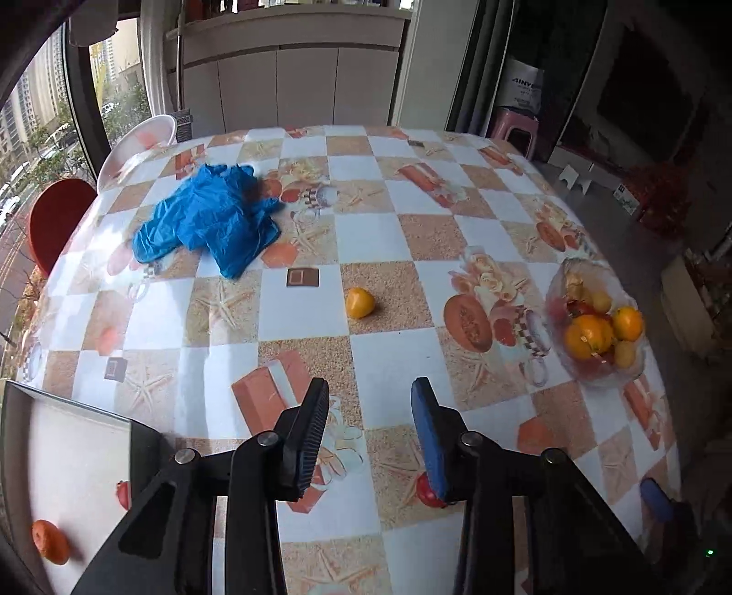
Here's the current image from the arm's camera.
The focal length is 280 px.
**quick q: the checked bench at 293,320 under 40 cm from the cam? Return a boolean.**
true

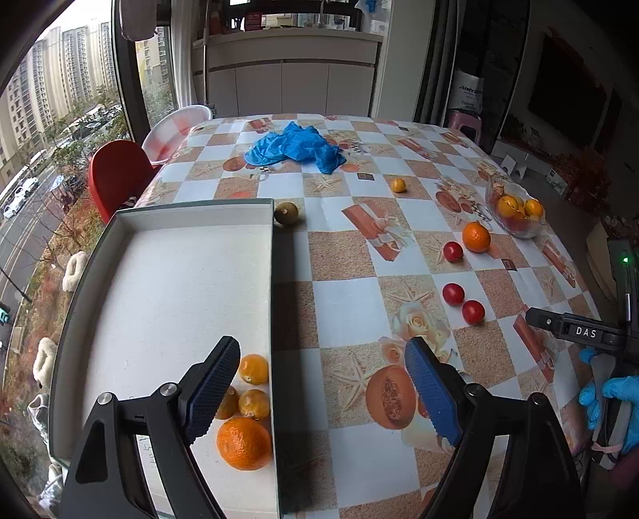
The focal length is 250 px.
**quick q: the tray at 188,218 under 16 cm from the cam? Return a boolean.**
false

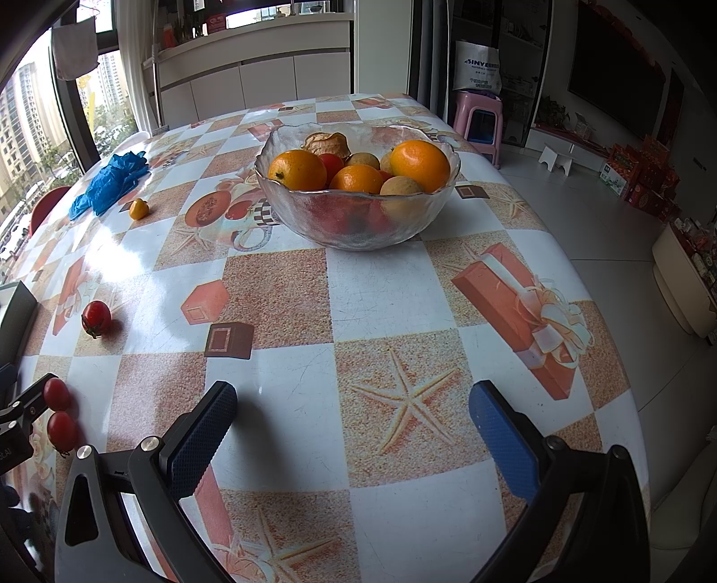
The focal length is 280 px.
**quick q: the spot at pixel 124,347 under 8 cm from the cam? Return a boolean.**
false

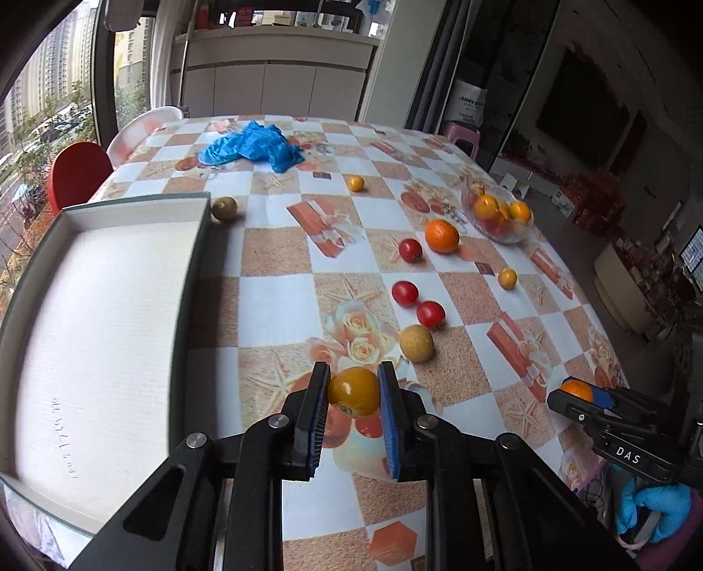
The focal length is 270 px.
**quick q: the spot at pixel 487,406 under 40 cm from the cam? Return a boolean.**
true

